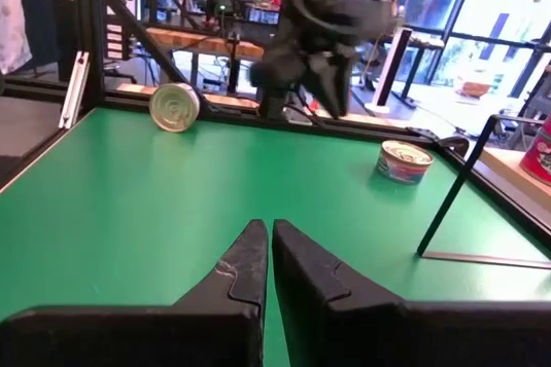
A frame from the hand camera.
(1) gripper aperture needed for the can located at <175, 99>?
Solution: about 8.8 centimeters
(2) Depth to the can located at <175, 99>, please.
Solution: about 60.4 centimeters
